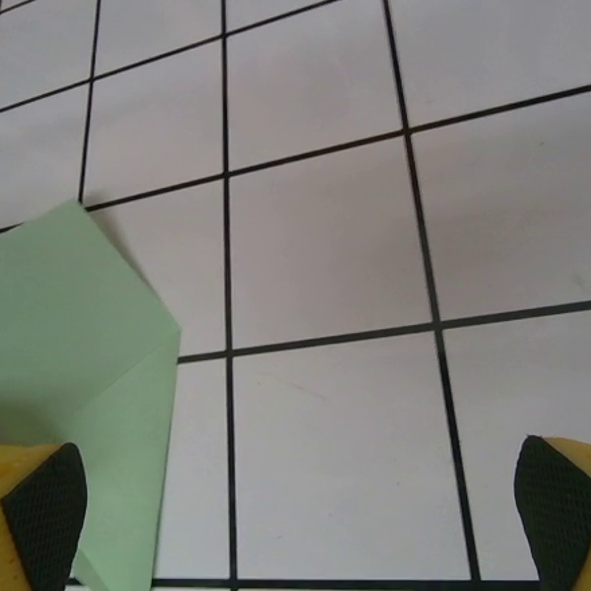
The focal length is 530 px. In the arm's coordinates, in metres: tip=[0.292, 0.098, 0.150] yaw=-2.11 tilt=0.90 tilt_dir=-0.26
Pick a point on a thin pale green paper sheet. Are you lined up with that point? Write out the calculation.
Thin pale green paper sheet: pixel (51, 329)
Going straight down, the gripper lands at: (415, 479)
Error right in the image ≈ -0.187 m
Error up in the image ≈ 0.081 m
Image right, in the arm's axes = (cos(yaw), sin(yaw)) = (cos(-2.11), sin(-2.11)) = (-0.513, -0.858)
Image up, in the arm's axes = (-sin(yaw), cos(yaw)) = (0.858, -0.513)
Move = error right × image right + error up × image up = -0.187 × (-0.513, -0.858) + 0.081 × (0.858, -0.513) = (0.165, 0.119) m
Goal = tip + move = (0.292, 0.098) + (0.165, 0.119) = (0.457, 0.217) m
Length of the move = √(0.165² + 0.119²) = 0.203 m
Lined up (within 0.02 m)? 0.203 ≥ 0.02, so no
